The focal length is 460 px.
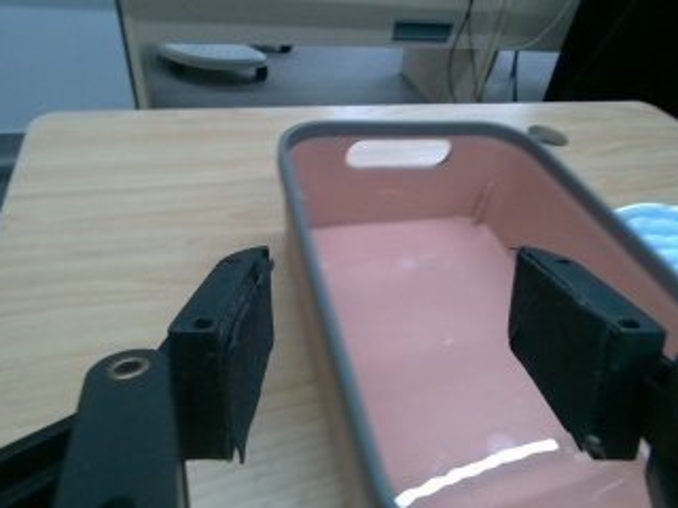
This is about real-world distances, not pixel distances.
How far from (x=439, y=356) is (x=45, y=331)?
24.0cm

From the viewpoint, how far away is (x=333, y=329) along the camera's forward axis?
0.630ft

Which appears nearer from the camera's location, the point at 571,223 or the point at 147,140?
the point at 571,223

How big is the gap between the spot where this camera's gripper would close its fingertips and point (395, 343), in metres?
0.190

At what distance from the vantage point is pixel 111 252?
325 mm

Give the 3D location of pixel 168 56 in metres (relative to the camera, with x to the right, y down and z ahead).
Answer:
(-0.664, -0.771, 1.788)

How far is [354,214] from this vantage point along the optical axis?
37.0 cm

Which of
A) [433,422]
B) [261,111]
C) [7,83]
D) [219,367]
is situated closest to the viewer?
[219,367]

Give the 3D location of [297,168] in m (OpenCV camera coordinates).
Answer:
(-0.029, -0.059, 0.319)

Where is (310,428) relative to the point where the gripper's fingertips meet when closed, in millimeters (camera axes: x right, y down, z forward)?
(-26, 88, 138)

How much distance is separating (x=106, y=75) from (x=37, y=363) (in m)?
1.234

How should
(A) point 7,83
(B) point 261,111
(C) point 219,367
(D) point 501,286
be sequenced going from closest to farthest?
(C) point 219,367 → (D) point 501,286 → (B) point 261,111 → (A) point 7,83

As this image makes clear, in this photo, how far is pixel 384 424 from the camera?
25.3cm

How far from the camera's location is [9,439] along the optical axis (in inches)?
8.94

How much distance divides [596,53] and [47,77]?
5.006 ft

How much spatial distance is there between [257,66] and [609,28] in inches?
48.51

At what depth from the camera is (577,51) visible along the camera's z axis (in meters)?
1.417

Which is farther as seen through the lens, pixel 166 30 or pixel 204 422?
pixel 166 30

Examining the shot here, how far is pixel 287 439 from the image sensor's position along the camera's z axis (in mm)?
245

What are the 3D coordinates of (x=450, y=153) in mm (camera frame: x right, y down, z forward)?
(86, -78, 355)

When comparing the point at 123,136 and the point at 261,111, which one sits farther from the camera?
the point at 261,111

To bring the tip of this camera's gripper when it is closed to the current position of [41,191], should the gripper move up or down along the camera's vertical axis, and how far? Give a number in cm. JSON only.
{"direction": "up", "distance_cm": 5.7}

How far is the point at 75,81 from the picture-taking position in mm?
1238

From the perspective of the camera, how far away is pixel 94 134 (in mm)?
428

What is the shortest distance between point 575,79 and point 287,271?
144.6 centimetres

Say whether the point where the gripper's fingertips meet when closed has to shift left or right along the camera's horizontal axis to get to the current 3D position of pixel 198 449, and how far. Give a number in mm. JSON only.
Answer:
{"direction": "left", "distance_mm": 33}

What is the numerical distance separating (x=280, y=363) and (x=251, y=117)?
30.6 cm
